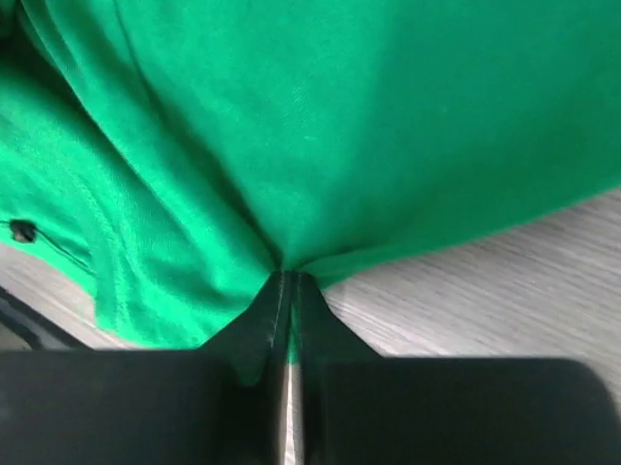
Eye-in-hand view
### Next: the surface at <281, 49> or the surface at <277, 250>, which is closer to the camera?
surface at <281, 49>

### How far from the camera would you say the surface at <393, 181> is in metres? Leave out the unit.
0.115

### What's the depth to the surface at <552, 124> in metres? Leave out the unit.
0.091

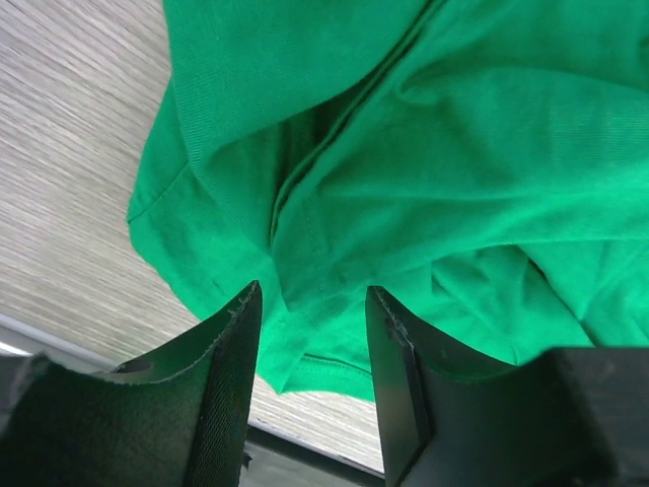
### Next: the surface at <368, 458> or the surface at <497, 27>, which is closer to the camera?
surface at <497, 27>

### How far from the camera would you say the surface at <512, 78> is in metres? Leave out the unit.
0.120

### What's the depth to the surface at <626, 162> in metres? Leave out the unit.
0.114

